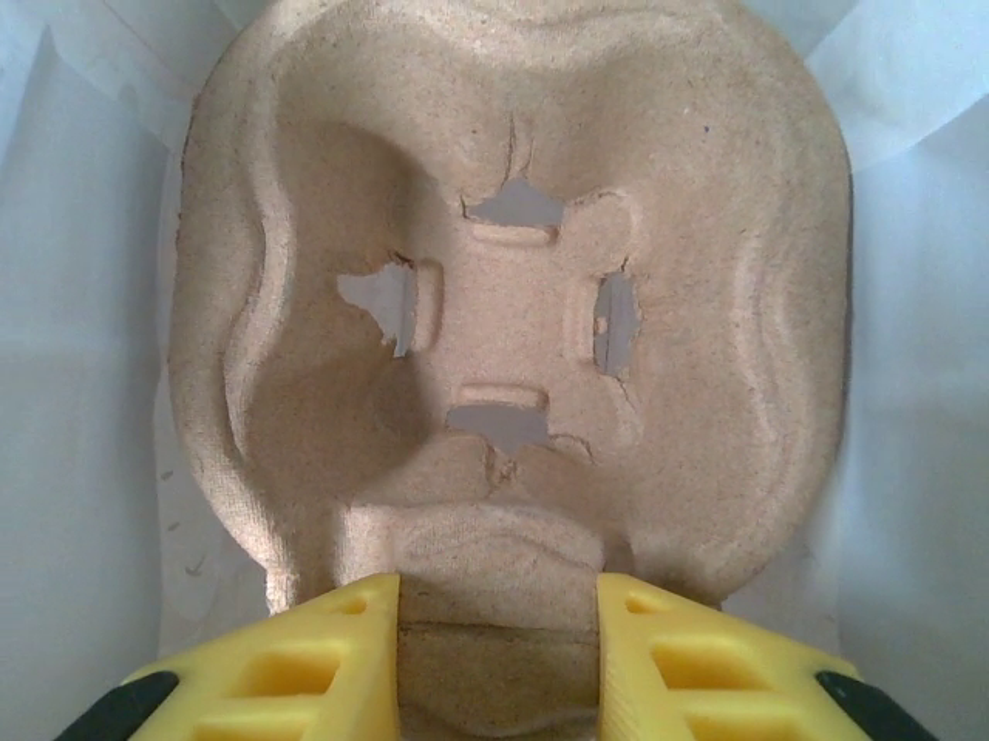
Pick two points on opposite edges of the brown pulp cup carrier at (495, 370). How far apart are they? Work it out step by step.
Physical size: about 10.3 cm
Edges: (170, 370), (846, 370)
Size in pixels = 846 - 170 = 676 px
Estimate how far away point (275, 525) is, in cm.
9.0
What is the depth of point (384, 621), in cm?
7.5
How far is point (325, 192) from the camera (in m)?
0.102
